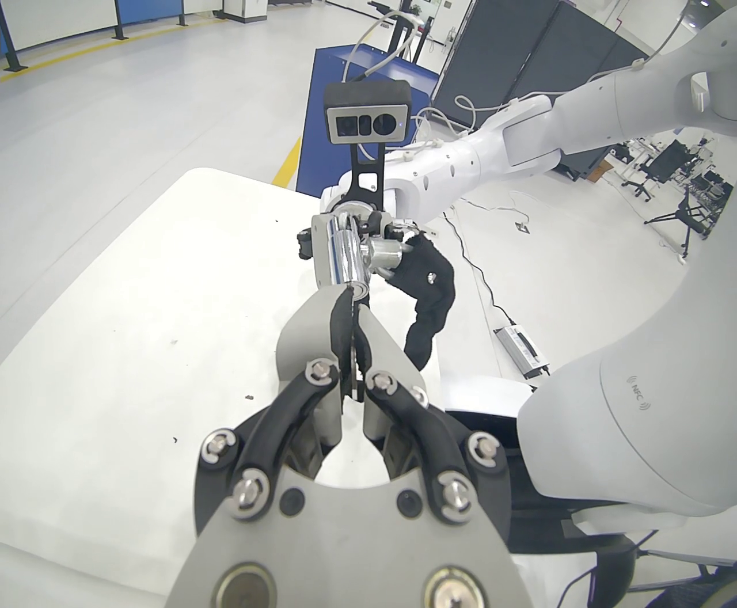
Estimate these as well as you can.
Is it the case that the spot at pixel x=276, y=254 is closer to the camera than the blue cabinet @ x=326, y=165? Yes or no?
yes
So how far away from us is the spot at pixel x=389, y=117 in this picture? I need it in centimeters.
approximately 20.9 centimeters
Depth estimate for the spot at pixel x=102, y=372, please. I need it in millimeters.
approximately 330 millimeters
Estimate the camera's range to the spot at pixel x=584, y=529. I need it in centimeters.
approximately 38.0 centimeters
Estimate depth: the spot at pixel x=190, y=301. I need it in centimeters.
approximately 42.6 centimeters
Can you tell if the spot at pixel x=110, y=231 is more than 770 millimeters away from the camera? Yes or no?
yes
